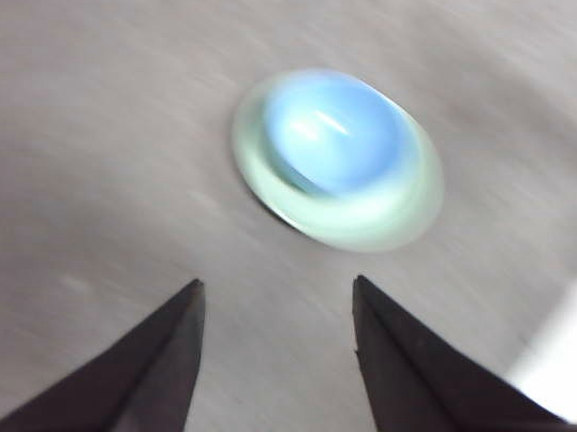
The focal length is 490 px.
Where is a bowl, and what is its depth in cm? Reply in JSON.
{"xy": [336, 137], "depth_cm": 51.5}
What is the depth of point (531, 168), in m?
0.573
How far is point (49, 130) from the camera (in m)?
0.450
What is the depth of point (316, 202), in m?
0.475
